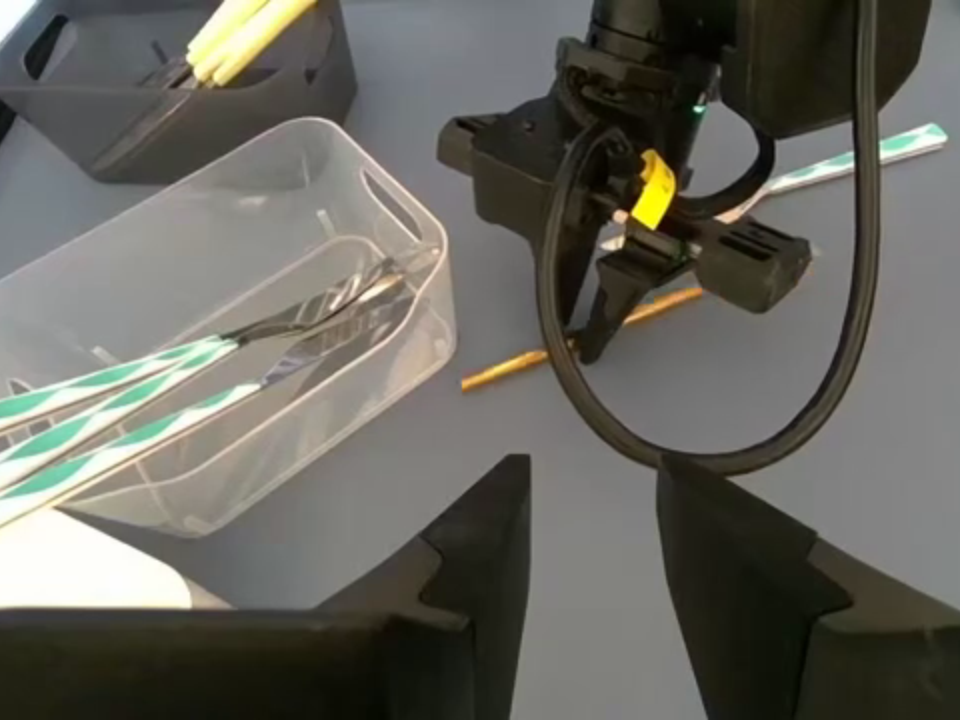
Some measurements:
1. in terms of distance from the camera, is the green-and-white striped handle at (49, 447) farther or closer than the yellow handle at (239, 59)?
Closer
2. From the camera's view, does the gripper sit left or right of the green-and-white striped handle at (49, 447)?
Right
3. State whether the gripper appears to the left or right of the yellow handle at (239, 59) in the photo.
Right
4. Should the green-and-white striped handle at (49, 447) go down or up in the frame in order to reach the yellow handle at (239, 59)?
Up
